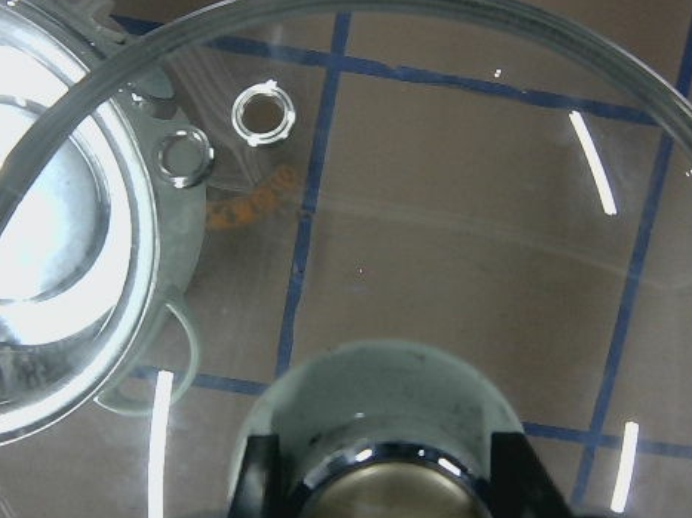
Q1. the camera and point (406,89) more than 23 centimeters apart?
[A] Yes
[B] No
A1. A

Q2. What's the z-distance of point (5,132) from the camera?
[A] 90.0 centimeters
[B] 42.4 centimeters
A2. B

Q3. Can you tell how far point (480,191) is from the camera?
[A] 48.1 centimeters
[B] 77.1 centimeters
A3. A

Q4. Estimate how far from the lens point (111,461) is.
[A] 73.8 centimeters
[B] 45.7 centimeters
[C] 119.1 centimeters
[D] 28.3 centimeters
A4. B

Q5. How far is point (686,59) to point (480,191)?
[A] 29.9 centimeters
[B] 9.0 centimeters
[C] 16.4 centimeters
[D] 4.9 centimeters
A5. C

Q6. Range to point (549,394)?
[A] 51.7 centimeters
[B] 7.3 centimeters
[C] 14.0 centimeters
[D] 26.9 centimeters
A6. A

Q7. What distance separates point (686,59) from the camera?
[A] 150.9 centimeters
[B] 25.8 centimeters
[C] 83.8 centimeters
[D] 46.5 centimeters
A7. D

